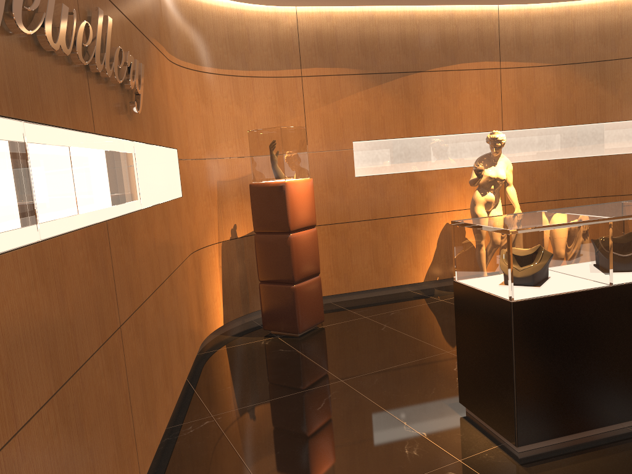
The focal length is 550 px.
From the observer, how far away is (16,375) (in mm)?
1605

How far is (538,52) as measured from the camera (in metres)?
6.70

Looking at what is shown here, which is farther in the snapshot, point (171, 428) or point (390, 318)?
point (390, 318)

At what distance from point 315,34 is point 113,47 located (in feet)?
11.7

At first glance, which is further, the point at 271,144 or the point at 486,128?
the point at 486,128

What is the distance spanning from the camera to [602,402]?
3.03 metres

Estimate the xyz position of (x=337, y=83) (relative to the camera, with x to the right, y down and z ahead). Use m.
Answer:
(0.25, -1.73, 6.14)

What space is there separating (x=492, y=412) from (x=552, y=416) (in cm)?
32

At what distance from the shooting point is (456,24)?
6434mm

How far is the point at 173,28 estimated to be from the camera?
479cm

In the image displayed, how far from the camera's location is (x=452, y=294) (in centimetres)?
641

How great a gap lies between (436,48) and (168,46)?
3.26 m

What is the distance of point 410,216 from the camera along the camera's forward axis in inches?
258

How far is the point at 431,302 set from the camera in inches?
241

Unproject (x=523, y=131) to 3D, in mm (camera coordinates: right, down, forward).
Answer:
(2574, -1308, 6804)

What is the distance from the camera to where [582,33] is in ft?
21.9

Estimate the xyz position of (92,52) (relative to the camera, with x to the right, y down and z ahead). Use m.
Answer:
(-0.99, -0.82, 2.43)

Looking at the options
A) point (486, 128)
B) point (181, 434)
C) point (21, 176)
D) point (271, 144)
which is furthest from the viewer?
point (486, 128)

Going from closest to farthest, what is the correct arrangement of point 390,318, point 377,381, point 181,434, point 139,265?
1. point 139,265
2. point 181,434
3. point 377,381
4. point 390,318

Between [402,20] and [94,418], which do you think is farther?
[402,20]

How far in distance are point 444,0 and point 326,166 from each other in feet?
7.38

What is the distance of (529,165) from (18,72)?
626 cm

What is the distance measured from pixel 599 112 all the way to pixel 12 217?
22.8 feet
